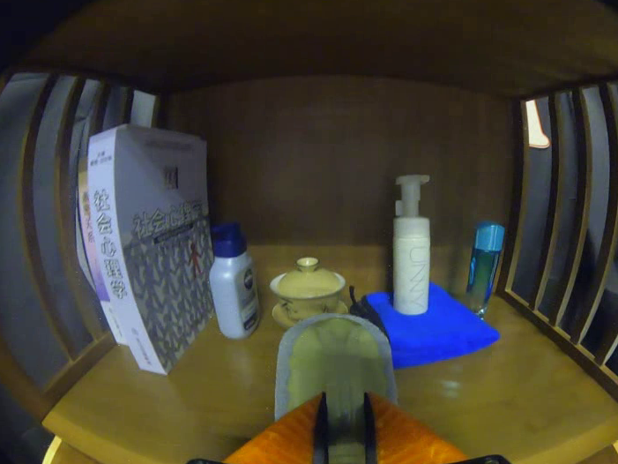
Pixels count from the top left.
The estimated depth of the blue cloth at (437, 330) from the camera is 25.3 cm.
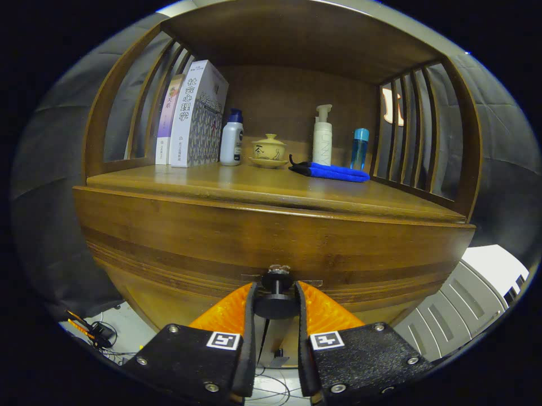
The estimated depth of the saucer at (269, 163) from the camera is 36.9 cm.
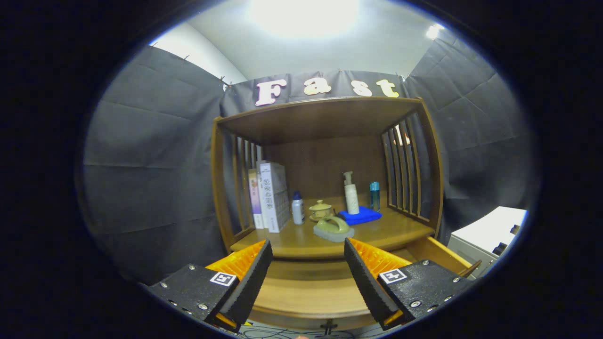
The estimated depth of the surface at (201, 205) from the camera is 78.1 cm.
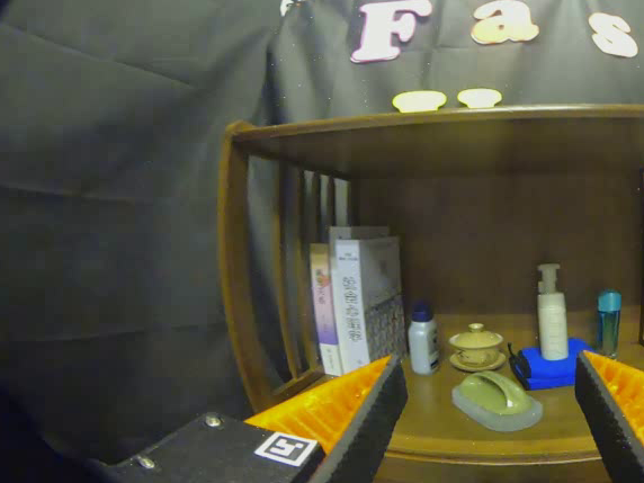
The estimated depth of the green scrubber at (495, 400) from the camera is 36.1 cm.
